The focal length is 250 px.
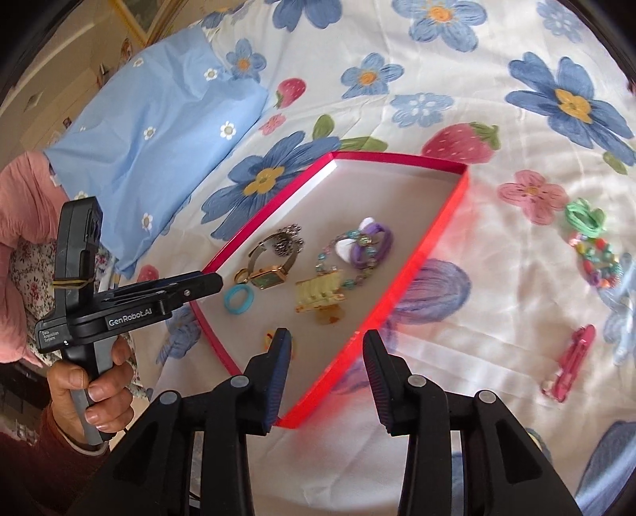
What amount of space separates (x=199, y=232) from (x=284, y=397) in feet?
1.127

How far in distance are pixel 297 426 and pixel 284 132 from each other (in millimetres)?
547

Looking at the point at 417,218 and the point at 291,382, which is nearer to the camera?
the point at 291,382

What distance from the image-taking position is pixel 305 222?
29.6 cm

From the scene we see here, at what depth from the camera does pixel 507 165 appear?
7.99 inches

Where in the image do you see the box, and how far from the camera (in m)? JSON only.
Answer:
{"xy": [417, 258], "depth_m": 0.174}

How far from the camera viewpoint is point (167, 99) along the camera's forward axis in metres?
0.527

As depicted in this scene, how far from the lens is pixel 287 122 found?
1.631 ft

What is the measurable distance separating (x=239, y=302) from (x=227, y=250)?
0.077 metres

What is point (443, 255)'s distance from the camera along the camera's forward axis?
18.7 cm

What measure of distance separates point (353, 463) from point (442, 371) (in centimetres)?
8.1

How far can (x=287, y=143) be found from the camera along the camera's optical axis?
0.453 metres

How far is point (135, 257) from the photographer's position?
1.545ft

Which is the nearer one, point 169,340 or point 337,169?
point 169,340

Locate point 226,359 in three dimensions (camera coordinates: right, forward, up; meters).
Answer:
(-0.083, 0.190, -0.075)

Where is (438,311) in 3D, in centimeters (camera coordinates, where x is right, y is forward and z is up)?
(8.2, 15.9, -2.8)

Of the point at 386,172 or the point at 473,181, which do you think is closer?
the point at 473,181

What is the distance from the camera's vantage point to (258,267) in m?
0.278
